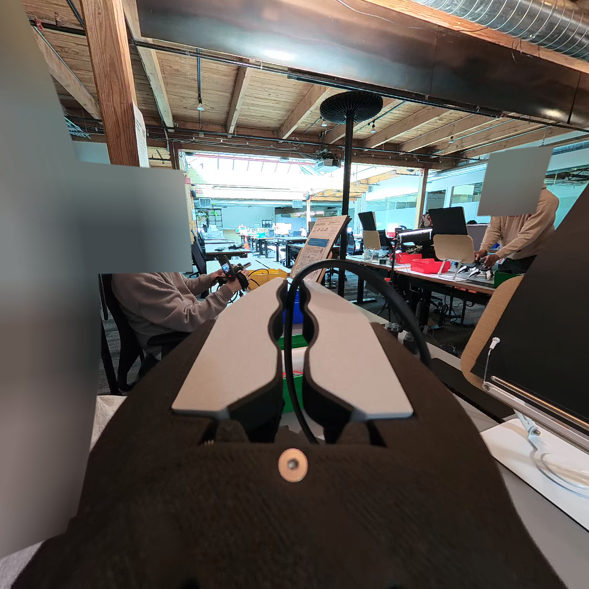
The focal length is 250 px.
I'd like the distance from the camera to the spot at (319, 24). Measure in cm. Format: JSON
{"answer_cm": 190.9}
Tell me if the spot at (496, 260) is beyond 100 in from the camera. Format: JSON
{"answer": false}
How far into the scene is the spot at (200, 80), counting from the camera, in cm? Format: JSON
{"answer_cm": 392.3}
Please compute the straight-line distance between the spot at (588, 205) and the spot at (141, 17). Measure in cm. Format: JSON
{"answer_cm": 245.4}
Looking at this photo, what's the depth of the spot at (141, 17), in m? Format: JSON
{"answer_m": 1.560}
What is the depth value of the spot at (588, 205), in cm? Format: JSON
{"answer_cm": 44.6}
